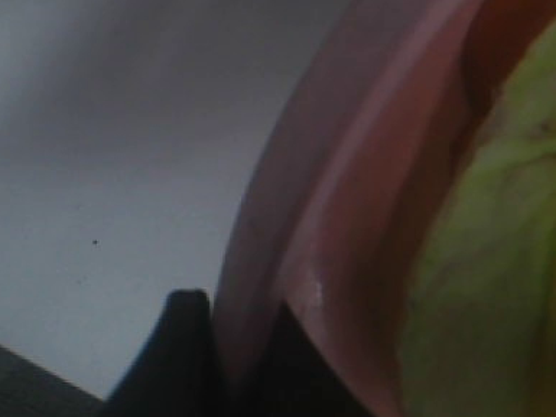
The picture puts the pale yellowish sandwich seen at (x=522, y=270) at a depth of 12 cm.
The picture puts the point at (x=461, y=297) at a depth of 12 cm.
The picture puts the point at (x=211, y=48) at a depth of 21 cm.
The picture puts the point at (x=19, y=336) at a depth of 22 cm.
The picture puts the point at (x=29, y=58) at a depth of 18 cm.
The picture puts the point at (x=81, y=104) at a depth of 20 cm.
